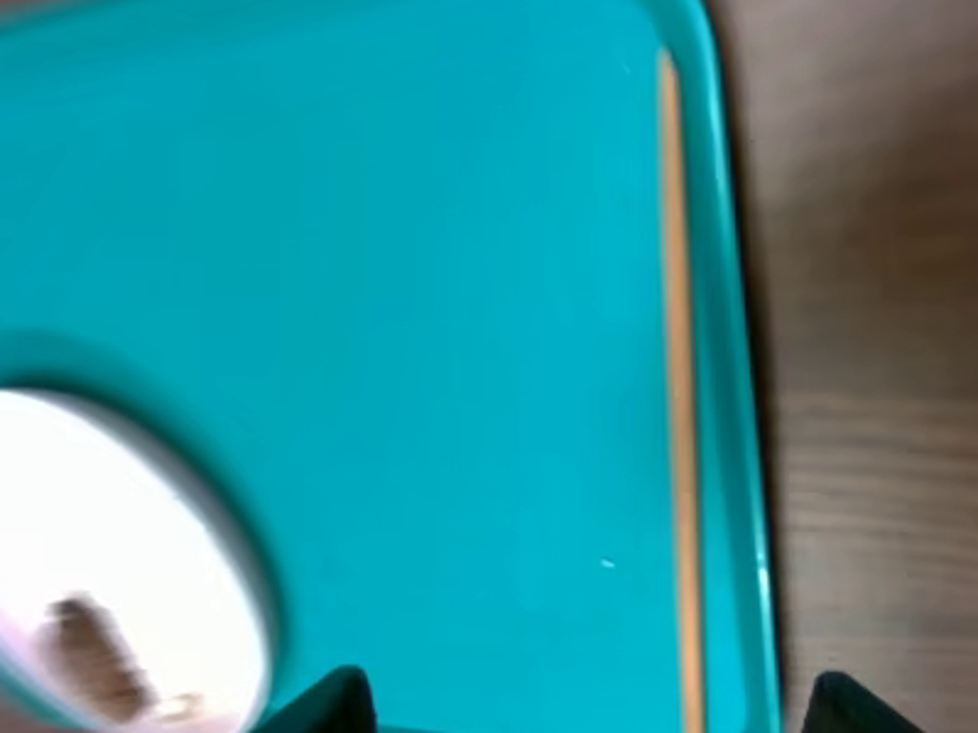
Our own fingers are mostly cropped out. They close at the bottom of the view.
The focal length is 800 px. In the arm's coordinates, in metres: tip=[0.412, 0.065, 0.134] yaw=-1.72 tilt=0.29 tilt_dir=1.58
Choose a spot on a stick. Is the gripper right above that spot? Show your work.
Stick: at (672, 165)
Going straight down, the gripper lands at: (732, 333)
Error right in the image ≈ -0.018 m
Error up in the image ≈ 0.042 m
Image right, in the arm's axes = (cos(yaw), sin(yaw)) = (cos(-1.72), sin(-1.72)) = (-0.149, -0.989)
Image up, in the arm's axes = (-sin(yaw), cos(yaw)) = (0.989, -0.149)
Move = error right × image right + error up × image up = -0.018 × (-0.149, -0.989) + 0.042 × (0.989, -0.149) = (0.044, 0.012) m
Goal = tip + move = (0.412, 0.065) + (0.044, 0.012) = (0.456, 0.077) m
Distance to move = √(0.044² + 0.012²) = 0.046 m
Lined up (within 0.02 m)? 0.046 ≥ 0.02, so no
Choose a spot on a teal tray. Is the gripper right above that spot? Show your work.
Teal tray: at (246, 207)
Going straight down, the gripper lands at: (732, 333)
Error right in the image ≈ -0.151 m
Error up in the image ≈ 0.022 m
Image right, in the arm's axes = (cos(yaw), sin(yaw)) = (cos(-1.72), sin(-1.72)) = (-0.149, -0.989)
Image up, in the arm's axes = (-sin(yaw), cos(yaw)) = (0.989, -0.149)
Move = error right × image right + error up × image up = -0.151 × (-0.149, -0.989) + 0.022 × (0.989, -0.149) = (0.044, 0.146) m
Goal = tip + move = (0.412, 0.065) + (0.044, 0.146) = (0.456, 0.211) m
Distance to move = √(0.044² + 0.146²) = 0.152 m
Lined up (within 0.02 m)? 0.152 ≥ 0.02, so no
